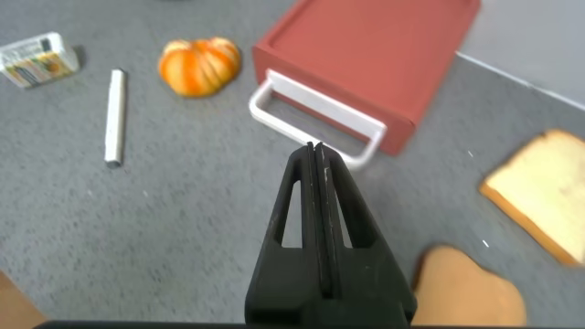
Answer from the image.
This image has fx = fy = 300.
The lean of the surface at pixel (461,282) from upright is 89°.
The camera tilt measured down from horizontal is 64°.
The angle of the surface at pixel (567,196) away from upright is 89°.
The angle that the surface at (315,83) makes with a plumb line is 5°.
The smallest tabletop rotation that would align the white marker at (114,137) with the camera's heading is 10°.
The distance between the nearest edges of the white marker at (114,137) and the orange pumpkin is 0.055 m.
